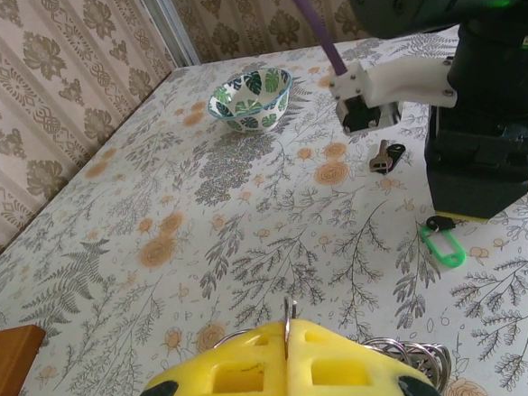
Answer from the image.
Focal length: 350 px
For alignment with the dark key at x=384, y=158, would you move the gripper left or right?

Right.

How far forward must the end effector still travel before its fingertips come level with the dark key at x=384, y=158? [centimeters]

Approximately 30.8 centimeters.

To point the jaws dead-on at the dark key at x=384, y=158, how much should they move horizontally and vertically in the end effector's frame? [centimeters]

Right by 11.2 centimeters, then down by 4.6 centimeters.

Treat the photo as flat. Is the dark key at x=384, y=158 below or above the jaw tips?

Above.

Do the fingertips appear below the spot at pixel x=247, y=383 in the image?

No.

